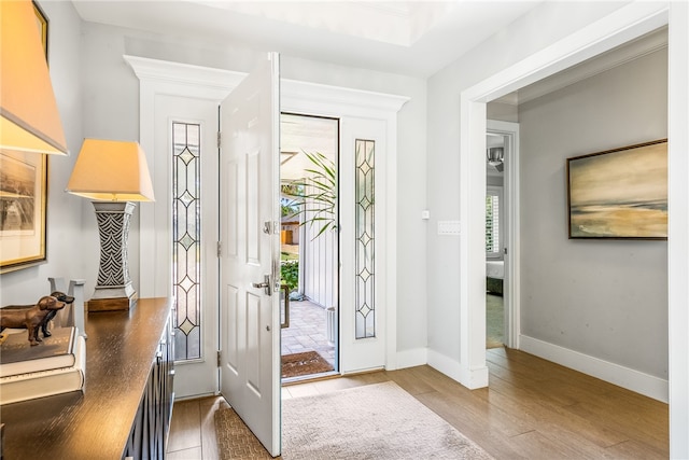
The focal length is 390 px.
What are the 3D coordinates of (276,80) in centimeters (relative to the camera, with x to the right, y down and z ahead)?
(-35, -76, 198)

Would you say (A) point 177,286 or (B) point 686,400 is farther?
(A) point 177,286

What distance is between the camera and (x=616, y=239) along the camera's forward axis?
3057 mm

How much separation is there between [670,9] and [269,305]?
90.0 inches

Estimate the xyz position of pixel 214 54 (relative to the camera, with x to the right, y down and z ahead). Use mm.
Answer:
(-936, -1267, 2822)

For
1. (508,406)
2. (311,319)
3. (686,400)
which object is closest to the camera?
(686,400)

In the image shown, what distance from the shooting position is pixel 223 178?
2699mm

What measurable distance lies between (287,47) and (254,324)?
200 centimetres

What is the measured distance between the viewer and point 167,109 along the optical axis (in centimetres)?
268

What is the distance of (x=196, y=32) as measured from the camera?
8.75 ft

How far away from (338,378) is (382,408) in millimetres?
623

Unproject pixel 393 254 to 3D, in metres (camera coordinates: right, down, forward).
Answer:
(0.42, 0.21, 3.35)

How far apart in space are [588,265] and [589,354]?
74 centimetres

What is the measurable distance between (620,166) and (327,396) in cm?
283

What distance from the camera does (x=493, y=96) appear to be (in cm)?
287

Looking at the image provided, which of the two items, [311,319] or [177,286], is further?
[311,319]

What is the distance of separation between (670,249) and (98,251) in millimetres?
3127

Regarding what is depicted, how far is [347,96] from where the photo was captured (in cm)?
317

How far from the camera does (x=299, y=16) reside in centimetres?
258

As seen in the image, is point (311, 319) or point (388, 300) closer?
point (388, 300)

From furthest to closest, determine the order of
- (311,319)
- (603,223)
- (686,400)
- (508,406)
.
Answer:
(311,319) → (603,223) → (508,406) → (686,400)

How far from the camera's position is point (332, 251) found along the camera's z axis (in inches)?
228

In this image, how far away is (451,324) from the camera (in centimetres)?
319
